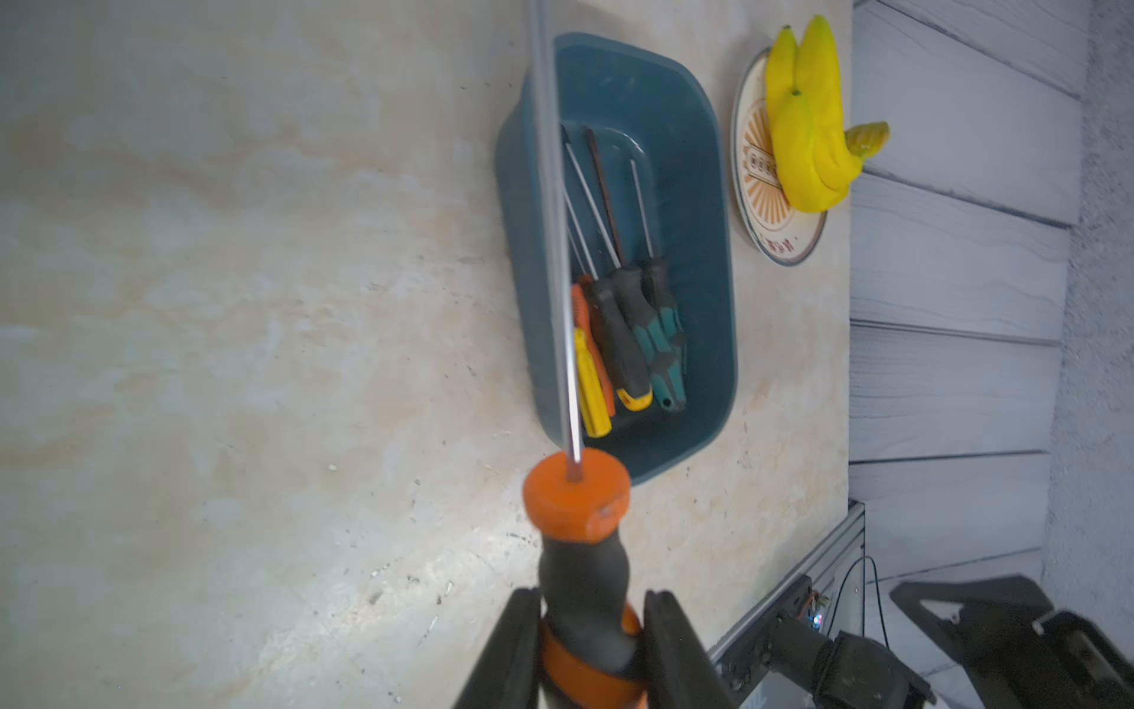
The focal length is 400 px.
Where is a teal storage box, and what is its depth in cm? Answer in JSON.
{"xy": [632, 94], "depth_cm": 25.8}
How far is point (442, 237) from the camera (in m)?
0.236
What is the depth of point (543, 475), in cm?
7.2
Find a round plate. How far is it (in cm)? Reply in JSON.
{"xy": [785, 232], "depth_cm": 44.7}
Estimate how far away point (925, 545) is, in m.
0.639
